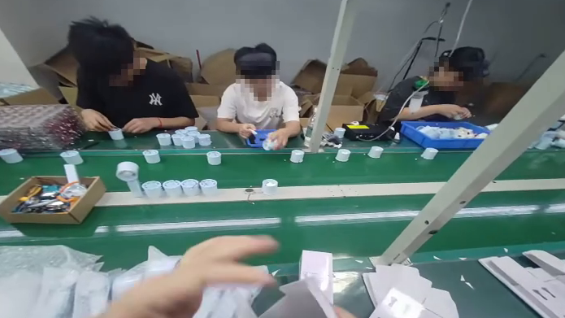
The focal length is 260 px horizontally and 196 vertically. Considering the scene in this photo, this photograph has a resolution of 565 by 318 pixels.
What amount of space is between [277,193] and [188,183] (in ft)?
1.010

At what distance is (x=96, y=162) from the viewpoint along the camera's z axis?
1091 mm

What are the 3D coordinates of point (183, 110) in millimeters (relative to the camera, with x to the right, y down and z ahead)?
(-536, -339, 1439)

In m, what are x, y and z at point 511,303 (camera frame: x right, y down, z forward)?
(0.562, 0.467, 0.586)

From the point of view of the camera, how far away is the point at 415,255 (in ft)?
2.287

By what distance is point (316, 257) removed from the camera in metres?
0.569

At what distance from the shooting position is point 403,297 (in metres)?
0.537

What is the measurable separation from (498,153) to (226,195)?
720 mm

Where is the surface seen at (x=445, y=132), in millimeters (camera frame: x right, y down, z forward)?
(826, -170, 1385)

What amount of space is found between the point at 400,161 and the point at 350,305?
1.023 m

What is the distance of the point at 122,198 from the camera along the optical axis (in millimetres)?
821

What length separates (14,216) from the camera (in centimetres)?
69.3

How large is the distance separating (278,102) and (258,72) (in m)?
0.252

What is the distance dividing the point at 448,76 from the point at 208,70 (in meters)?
2.864

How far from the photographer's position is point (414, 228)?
1.772 feet

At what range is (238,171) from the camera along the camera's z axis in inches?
45.15

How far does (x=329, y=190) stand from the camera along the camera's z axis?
0.968m

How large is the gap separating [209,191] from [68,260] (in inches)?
17.20
